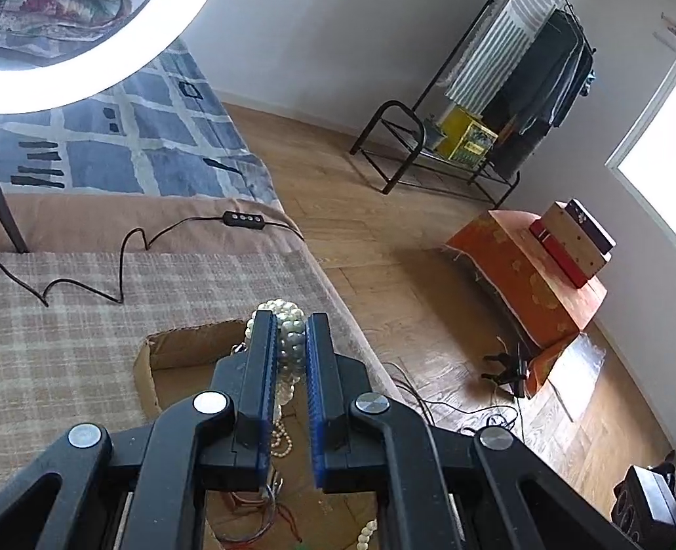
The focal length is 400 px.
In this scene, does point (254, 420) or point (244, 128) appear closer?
point (254, 420)

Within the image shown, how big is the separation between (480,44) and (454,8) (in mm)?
444

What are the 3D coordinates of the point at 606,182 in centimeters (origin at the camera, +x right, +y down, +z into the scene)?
(217.5, -63.8, 265.3)

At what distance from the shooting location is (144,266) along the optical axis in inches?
17.39

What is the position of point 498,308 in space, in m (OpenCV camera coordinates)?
(0.734, 0.168, 1.745)

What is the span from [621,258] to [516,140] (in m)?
1.421

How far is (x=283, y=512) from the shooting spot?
13.34 inches

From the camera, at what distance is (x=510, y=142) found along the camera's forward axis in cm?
231.7

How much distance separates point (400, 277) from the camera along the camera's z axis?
58.03 inches

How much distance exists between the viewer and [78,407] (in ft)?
0.963

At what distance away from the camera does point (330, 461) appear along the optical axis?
7.2 centimetres

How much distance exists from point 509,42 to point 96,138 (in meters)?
1.992

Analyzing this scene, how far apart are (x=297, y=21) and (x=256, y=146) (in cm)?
60.2

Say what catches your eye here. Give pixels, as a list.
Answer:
- cardboard box [156,365]
- thick braided pearl necklace [290,356]

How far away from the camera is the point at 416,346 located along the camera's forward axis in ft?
4.079

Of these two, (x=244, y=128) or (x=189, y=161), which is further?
(x=244, y=128)

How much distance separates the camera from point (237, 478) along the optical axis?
0.224 feet

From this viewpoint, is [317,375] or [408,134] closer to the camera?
[317,375]
